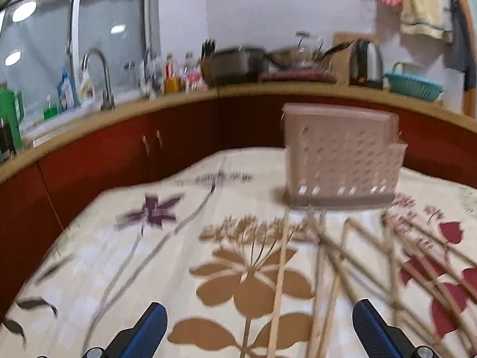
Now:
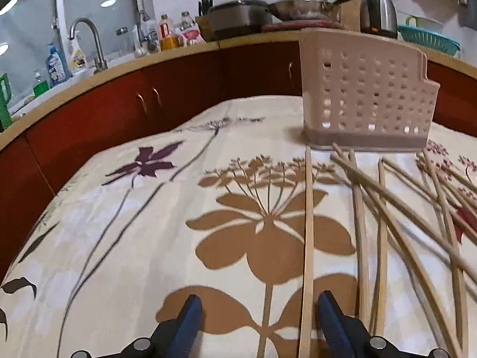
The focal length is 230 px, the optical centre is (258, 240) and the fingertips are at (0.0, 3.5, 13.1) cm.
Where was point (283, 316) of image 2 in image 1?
[257, 340]
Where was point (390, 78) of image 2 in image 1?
[359, 147]
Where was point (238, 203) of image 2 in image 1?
[229, 257]
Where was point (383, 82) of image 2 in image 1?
[353, 151]
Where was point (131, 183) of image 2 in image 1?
[140, 230]
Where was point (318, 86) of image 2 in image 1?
[297, 158]
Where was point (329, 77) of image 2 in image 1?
[307, 150]
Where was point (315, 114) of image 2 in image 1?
[294, 181]
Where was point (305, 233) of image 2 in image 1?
[277, 282]
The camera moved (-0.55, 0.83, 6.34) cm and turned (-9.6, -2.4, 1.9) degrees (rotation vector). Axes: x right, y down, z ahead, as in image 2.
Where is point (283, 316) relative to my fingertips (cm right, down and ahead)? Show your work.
Match in image 1: (257, 340)
Lens distortion: too large to triangulate
Depth by eye ≈ 12.5 cm
Right of the camera ≈ 1.4 cm
Down from the camera ≈ 4.3 cm
Offset = (right, down, depth) - fingertips = (1.4, 4.3, 12.5) - (0.0, 3.5, 13.1) = (1.4, 0.8, -0.6) cm
Between the fingers? yes
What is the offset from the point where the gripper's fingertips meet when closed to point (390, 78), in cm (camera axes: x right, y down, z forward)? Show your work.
Match in image 1: (359, 147)
Lens distortion: too large to triangulate
Depth by eye ≈ 17.4 cm
Right of the camera ≈ 14.5 cm
Down from the camera ≈ -17.7 cm
Offset = (right, down, depth) - fingertips = (14.5, -17.7, 17.4) - (0.0, 3.5, 13.1) = (14.5, -21.2, 4.3) cm
Between the fingers? no
